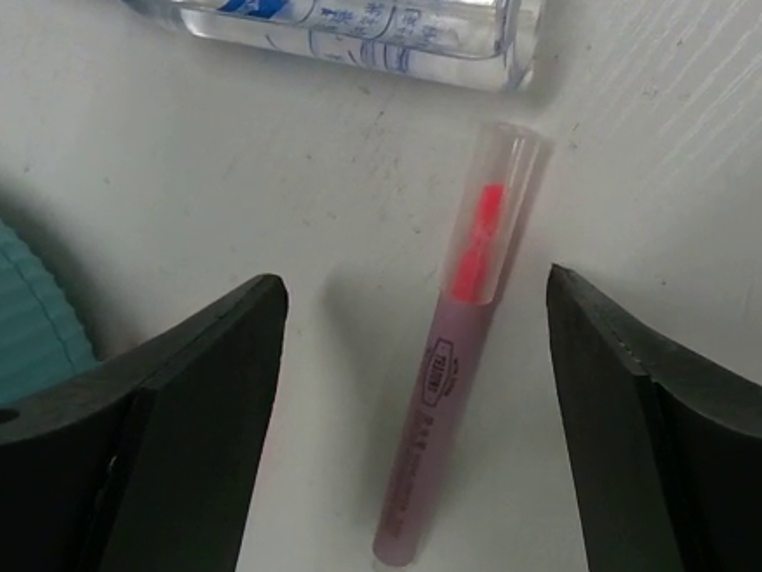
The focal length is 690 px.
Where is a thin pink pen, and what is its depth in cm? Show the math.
Pixel: (508, 150)
Edges: (427, 343), (478, 358)
Apparent span = √((478 − 427)² + (358 − 343)²) = 53 px
Actual span ≈ 1.2 cm
Distance = focal length × actual span / apparent span = 690 × 1.2 / 53 = 15.6 cm
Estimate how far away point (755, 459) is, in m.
0.051
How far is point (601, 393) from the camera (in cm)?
10.0
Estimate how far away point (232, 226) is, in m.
0.173
